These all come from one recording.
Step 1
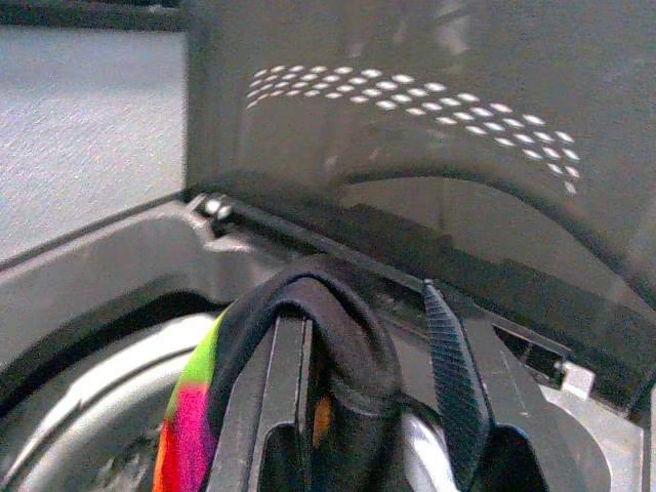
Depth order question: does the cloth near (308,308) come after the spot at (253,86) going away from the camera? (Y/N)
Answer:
N
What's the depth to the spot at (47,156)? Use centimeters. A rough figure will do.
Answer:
34 cm
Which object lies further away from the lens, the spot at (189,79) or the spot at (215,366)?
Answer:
the spot at (189,79)
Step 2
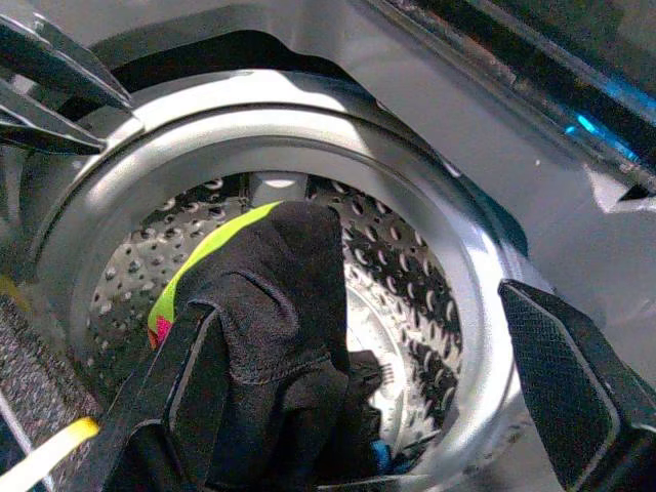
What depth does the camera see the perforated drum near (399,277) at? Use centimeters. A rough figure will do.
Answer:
50 cm
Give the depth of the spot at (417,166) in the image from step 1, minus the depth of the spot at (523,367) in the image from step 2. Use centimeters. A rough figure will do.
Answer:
22 cm
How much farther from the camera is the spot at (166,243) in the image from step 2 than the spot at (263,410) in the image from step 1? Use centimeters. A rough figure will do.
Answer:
35 cm
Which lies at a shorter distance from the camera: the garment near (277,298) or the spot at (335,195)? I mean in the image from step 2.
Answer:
the garment near (277,298)
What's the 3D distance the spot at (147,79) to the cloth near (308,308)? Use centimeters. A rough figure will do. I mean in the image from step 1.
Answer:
36 cm
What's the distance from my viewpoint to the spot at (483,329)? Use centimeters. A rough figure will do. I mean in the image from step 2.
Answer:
40 cm
